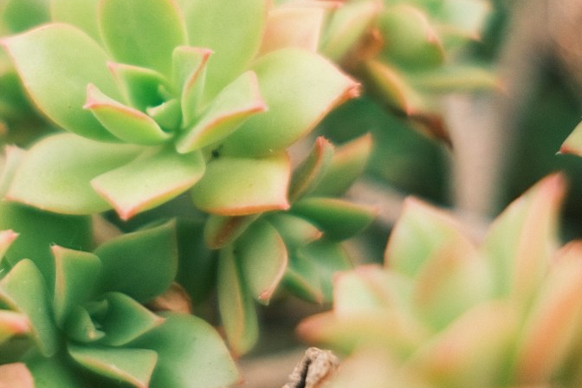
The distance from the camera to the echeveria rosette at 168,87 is 0.327 m.
